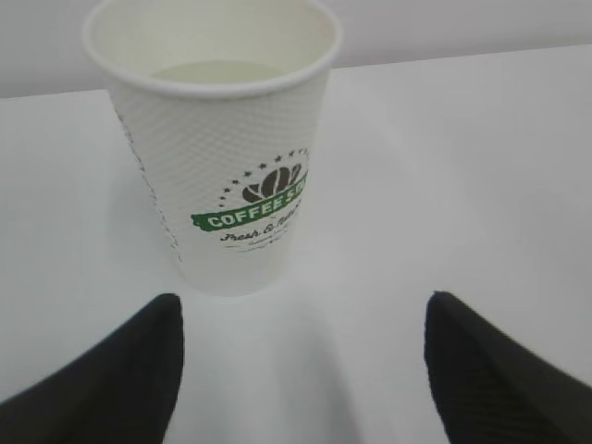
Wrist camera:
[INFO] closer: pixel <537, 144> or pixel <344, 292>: Pixel <344, 292>
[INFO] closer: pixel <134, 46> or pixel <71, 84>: Pixel <134, 46>
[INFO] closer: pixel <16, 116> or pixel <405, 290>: Pixel <405, 290>
